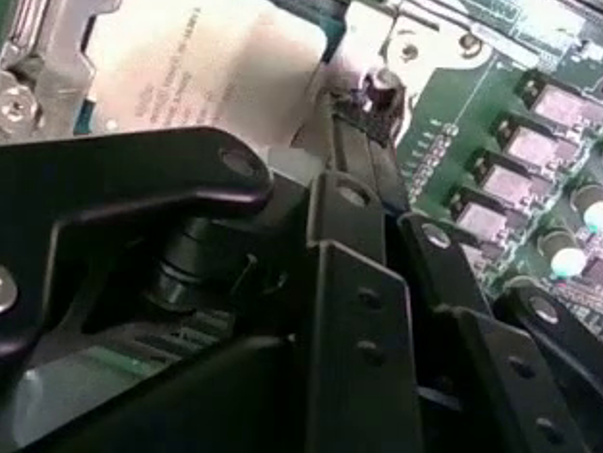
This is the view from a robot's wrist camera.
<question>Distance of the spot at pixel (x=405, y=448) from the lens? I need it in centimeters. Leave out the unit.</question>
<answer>7.3</answer>
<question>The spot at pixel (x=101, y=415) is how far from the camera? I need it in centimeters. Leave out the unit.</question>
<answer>7.1</answer>
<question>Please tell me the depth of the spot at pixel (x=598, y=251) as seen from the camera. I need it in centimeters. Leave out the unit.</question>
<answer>18.5</answer>
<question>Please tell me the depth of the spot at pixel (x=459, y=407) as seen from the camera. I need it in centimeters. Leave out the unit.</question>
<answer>9.2</answer>
